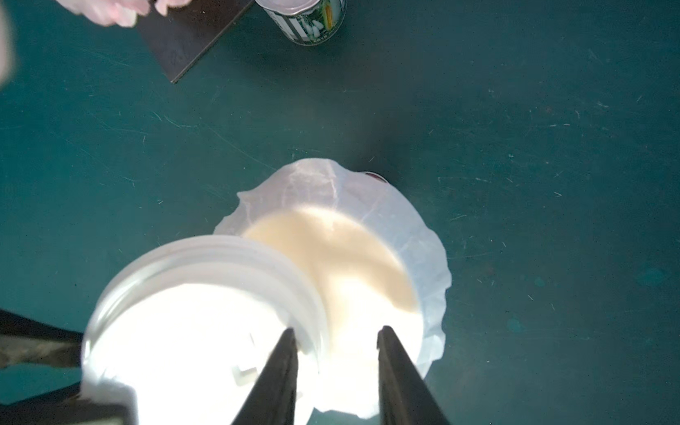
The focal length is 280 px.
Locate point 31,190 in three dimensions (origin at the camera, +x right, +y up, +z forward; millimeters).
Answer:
(-421, 29, 358)

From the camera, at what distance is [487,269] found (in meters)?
0.275

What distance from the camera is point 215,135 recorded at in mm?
303

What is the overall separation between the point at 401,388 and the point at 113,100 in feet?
1.376

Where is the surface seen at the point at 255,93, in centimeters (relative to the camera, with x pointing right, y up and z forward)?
(-9.2, 12.2, 29.0)

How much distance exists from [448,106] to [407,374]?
24.4 centimetres

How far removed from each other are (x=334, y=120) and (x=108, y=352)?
0.245 meters

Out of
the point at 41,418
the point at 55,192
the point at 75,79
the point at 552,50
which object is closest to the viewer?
the point at 41,418

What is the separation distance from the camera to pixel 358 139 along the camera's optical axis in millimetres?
279

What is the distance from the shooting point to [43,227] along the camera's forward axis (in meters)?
0.363

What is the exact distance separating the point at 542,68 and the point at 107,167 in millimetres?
485

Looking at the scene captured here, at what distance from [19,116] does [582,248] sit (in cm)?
67.3

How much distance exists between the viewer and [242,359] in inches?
3.86

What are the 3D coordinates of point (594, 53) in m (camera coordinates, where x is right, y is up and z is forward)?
(0.218, 0.128, 0.236)

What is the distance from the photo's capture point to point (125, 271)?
9.2cm

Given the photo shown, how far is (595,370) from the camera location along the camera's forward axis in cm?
27.4

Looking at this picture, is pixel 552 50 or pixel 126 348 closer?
pixel 126 348

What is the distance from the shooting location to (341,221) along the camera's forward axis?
110 mm

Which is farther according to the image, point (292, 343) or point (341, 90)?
point (341, 90)

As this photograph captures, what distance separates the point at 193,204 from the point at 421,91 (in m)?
0.277

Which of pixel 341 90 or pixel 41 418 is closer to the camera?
pixel 41 418

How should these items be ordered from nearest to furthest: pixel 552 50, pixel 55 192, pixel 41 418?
pixel 41 418
pixel 552 50
pixel 55 192

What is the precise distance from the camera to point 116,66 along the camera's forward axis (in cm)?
31.3
